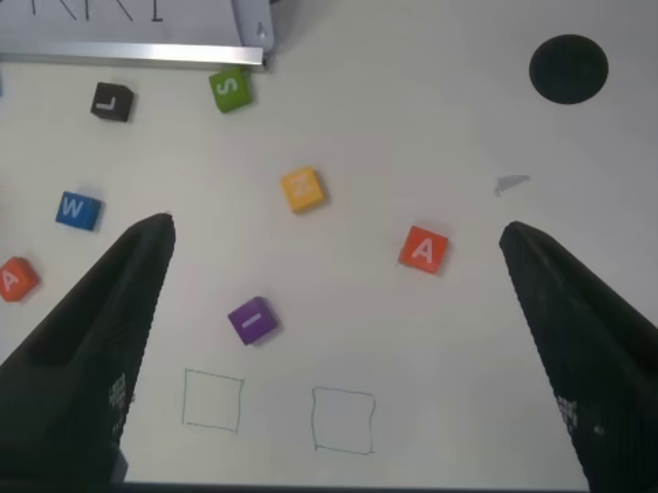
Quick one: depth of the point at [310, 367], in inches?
The camera is 14.3 in from the point at [310, 367].
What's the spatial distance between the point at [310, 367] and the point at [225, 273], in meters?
Roughly 0.108 m.
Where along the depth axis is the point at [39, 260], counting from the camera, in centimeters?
About 39.8 cm from the camera.
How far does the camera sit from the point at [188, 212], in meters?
Depth: 0.389 m.
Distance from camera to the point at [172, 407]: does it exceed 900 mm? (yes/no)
no
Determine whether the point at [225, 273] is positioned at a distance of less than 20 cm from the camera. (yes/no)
no
